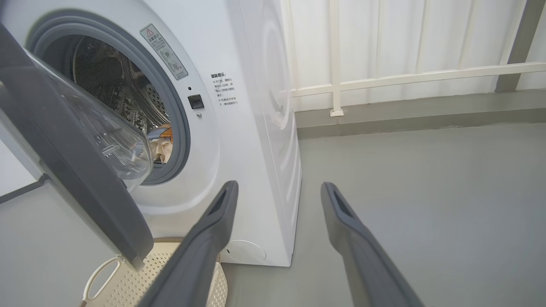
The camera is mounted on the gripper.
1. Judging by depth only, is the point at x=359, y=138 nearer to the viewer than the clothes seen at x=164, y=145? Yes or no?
no
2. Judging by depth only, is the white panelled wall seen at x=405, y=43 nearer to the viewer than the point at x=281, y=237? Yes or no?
no
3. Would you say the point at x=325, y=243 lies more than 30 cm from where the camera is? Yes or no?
yes
